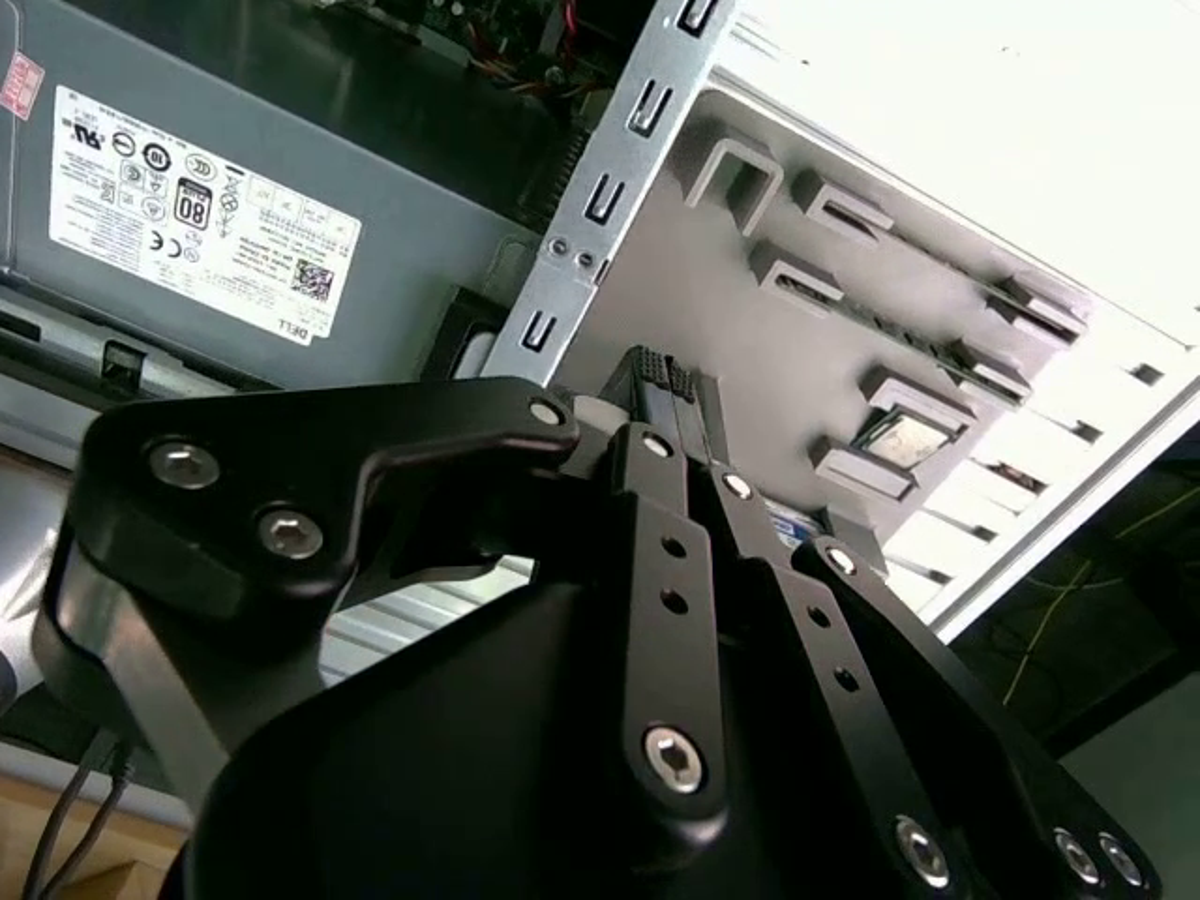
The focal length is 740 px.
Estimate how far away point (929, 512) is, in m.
0.43
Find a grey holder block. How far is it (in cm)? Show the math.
Pixel: (848, 214)
Edge pixels: (794, 184), (875, 228)
Apparent size = √((875 - 794)² + (228 - 184)²) = 92 px
Actual size ≈ 4.0 cm
Distance = focal length · actual size / apparent size = 740 · 4.0 / 92 = 32.2 cm
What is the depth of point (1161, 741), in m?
1.58
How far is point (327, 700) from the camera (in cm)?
6.4
